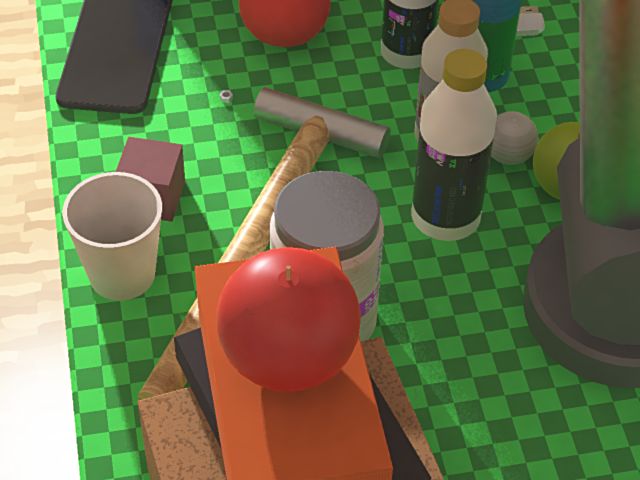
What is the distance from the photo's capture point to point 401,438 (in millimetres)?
874

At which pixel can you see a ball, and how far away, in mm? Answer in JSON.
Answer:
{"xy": [514, 138], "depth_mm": 1135}

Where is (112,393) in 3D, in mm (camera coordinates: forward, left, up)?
(1024, 147, -109)

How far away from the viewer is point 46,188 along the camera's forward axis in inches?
92.45

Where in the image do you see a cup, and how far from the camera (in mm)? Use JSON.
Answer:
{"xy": [115, 221], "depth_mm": 1083}

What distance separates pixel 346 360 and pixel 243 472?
0.084 meters

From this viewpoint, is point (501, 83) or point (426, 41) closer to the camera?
point (426, 41)

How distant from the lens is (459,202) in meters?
1.082

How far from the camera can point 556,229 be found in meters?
1.081

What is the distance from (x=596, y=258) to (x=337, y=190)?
178 millimetres

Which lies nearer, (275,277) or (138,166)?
(275,277)

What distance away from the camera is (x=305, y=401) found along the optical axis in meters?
0.826

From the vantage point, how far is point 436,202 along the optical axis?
1.085 m

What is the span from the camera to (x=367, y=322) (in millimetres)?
1029

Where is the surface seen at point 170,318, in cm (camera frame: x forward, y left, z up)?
(106.6, 11.0, -5.8)

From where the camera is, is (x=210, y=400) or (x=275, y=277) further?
(x=210, y=400)

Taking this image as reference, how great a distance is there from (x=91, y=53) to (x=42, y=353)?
99.6 centimetres

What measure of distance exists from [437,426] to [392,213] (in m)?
0.196

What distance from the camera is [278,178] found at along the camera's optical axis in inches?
44.11
